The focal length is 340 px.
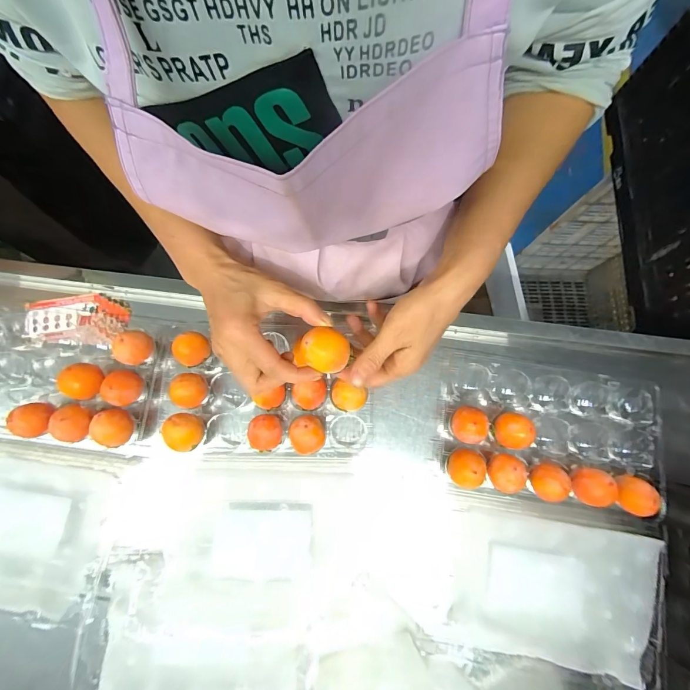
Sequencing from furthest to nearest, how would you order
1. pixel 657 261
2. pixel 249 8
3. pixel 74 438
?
pixel 657 261
pixel 74 438
pixel 249 8

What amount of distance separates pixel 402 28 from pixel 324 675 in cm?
51.2

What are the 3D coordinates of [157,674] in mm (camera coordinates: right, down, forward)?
(-188, 331, 338)

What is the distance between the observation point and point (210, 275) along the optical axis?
0.284 m

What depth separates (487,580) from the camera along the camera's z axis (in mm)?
363

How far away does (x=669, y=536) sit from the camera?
1.184ft

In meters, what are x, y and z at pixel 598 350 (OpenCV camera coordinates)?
(0.313, 0.007, 0.415)

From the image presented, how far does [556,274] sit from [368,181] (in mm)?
1306

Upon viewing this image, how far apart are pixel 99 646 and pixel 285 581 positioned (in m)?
0.198

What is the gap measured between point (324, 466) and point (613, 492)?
0.294m

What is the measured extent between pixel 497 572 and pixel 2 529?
1.764 ft

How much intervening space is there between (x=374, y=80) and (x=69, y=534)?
1.613ft

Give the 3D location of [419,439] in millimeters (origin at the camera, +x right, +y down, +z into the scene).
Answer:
(88, 112, 397)

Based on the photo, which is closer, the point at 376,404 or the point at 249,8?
the point at 249,8

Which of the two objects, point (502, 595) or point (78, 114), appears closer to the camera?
point (78, 114)

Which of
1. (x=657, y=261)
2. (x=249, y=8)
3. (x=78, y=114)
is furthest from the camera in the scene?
(x=657, y=261)

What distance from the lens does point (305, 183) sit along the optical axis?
166mm

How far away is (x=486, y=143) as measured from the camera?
7.94 inches

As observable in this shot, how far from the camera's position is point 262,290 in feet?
0.905

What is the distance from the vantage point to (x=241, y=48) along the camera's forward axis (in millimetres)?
163

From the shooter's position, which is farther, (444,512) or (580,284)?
(580,284)

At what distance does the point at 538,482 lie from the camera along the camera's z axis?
1.176 feet

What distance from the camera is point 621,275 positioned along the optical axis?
44.60 inches
